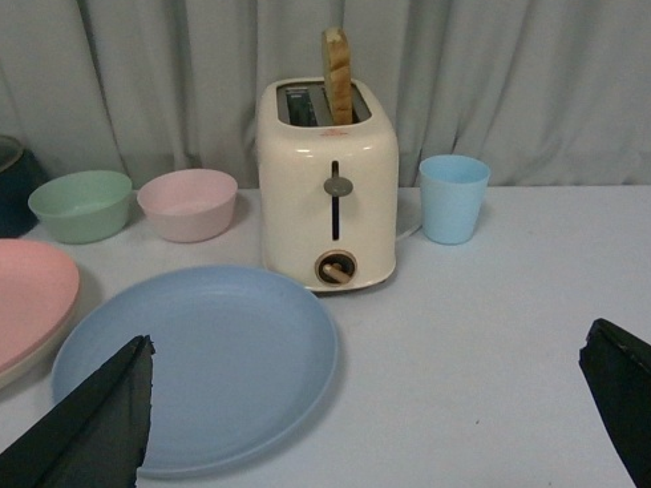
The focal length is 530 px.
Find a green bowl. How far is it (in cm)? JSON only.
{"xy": [92, 193], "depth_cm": 68.0}
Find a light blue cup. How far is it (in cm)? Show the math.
Pixel: (460, 201)
Edges: (455, 154), (455, 244)
Apparent size = 244 − 154 = 90 px
Real size ≈ 10.4 cm
Distance = focal length × real size / apparent size = 530 × 10.4 / 90 = 61.2 cm
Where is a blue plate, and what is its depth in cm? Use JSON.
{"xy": [245, 341], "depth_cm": 47.0}
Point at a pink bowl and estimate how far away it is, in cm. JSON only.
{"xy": [174, 197], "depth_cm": 67.5}
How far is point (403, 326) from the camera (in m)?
0.488
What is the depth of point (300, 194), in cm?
46.6
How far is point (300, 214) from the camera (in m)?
0.475
